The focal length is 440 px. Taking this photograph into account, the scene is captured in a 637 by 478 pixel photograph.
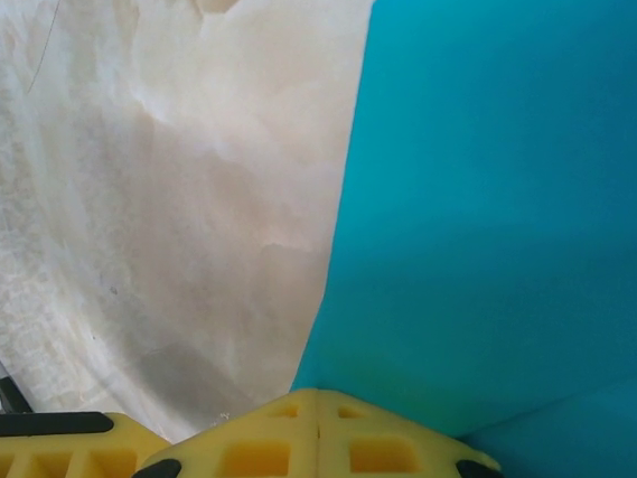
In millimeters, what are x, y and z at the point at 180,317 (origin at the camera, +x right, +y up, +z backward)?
(-40, -23, -126)

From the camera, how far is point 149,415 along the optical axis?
0.160 metres

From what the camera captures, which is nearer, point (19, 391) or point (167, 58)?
point (167, 58)

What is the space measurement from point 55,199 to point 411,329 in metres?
0.167

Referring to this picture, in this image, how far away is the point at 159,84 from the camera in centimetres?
10.7

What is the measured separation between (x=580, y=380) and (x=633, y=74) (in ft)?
0.120

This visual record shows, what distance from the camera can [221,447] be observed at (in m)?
0.067

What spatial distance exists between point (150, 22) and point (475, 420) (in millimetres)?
108

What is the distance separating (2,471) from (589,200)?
0.381 feet

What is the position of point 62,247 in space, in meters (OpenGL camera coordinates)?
(-0.110, -0.004, -0.187)

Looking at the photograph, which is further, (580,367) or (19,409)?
(19,409)

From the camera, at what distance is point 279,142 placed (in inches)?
3.28

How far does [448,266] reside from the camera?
0.210 feet

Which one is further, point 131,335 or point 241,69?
point 131,335

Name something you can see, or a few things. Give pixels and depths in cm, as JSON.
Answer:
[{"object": "paper", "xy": [498, 196], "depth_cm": 5.7}]

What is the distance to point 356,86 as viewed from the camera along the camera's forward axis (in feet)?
0.226

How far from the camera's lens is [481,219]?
0.194 ft

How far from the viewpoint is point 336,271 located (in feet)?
0.261
